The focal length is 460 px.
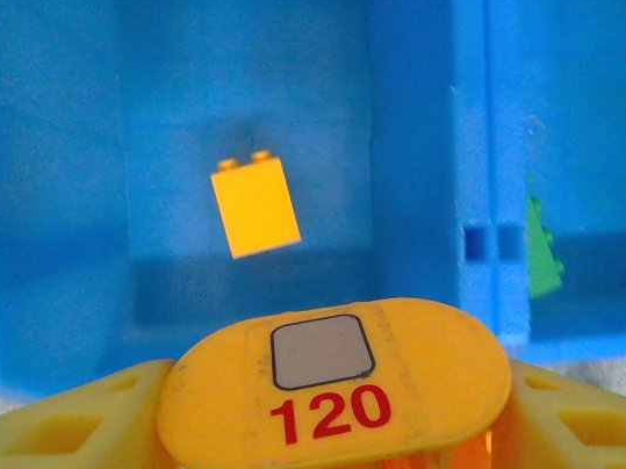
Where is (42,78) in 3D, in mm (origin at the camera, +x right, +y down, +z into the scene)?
(-93, -54, 156)

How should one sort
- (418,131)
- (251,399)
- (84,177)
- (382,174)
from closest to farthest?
(251,399), (418,131), (84,177), (382,174)

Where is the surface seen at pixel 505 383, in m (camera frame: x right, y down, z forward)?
(0.032, 0.025, 0.075)

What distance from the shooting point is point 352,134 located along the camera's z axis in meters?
0.24

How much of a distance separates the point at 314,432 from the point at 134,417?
0.03 metres

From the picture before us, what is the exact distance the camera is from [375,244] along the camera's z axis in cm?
24.0

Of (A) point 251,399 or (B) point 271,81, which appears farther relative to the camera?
(B) point 271,81

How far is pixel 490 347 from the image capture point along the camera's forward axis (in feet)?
0.27

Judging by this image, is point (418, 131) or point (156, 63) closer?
point (418, 131)

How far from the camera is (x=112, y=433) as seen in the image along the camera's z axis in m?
0.07

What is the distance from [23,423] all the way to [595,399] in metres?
0.09

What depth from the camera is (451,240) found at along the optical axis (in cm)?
13.8

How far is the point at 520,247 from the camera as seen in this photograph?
13.4cm

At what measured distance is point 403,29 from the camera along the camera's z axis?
0.18m

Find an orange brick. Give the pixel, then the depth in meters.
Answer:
[256, 208], 0.201 meters

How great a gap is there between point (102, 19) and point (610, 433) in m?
0.23

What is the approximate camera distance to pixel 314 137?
235 millimetres

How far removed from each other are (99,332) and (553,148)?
245 millimetres
